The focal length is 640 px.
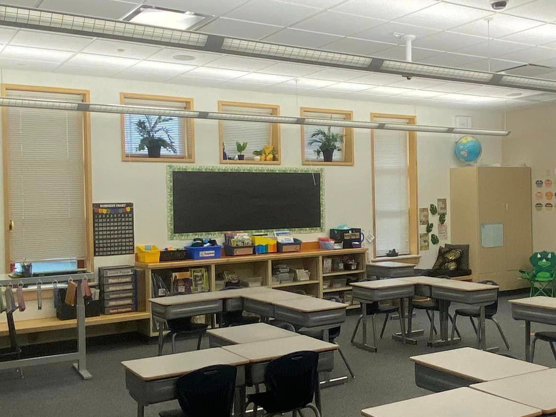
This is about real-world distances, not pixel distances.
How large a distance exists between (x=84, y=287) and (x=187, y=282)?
5.57 ft

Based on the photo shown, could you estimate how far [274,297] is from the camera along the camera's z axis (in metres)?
6.49

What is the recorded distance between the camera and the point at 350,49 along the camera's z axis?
6.52 meters

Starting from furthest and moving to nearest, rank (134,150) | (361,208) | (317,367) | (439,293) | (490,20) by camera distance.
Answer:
1. (361,208)
2. (134,150)
3. (439,293)
4. (490,20)
5. (317,367)

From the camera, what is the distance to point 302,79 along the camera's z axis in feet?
26.7

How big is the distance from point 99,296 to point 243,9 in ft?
13.3

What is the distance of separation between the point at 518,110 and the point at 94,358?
796cm

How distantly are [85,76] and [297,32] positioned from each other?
3235mm

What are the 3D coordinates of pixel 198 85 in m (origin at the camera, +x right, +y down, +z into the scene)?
(-1.01, -1.60, 8.50)

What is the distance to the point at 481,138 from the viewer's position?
11075 mm

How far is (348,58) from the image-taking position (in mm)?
4950

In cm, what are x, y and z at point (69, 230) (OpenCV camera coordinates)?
(-245, 26, 794)

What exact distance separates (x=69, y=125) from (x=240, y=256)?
8.53ft

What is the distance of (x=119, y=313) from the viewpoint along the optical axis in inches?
305

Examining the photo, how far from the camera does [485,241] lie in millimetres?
10245

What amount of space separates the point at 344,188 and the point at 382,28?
4.28 meters

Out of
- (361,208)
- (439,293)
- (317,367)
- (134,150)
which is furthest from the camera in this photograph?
(361,208)

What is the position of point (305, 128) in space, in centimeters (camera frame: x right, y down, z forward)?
(42, -118, 950)

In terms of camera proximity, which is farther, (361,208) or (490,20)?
(361,208)

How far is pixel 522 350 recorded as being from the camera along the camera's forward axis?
269 inches

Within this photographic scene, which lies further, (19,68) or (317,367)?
(19,68)

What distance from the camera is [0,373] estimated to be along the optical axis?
22.3ft

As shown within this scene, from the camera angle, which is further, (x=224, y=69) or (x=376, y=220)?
(x=376, y=220)
